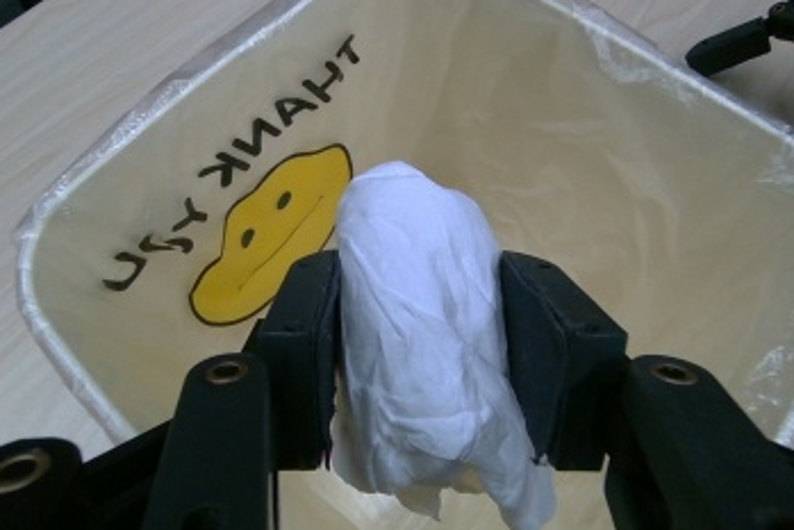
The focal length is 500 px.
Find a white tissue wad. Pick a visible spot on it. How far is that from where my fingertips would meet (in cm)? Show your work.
Where the fingertips would meet: at (422, 301), depth ~ 11.4 cm
White tissue wad: at (428, 421), depth ~ 8.5 cm
Ahead = object depth - fingertip depth = 8.5 - 11.4 = -2.9 cm
Right of the fingertips ~ -0.1 cm
Down from the fingertips ~ 1.9 cm
Distance = sqrt(ahead**2 + right**2 + down**2) = sqrt((-2.9)**2 + (-0.1)**2 + 1.9**2) = 3.5 cm
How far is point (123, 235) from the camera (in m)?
0.138
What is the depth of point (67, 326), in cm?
11.2
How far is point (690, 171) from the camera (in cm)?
14.4
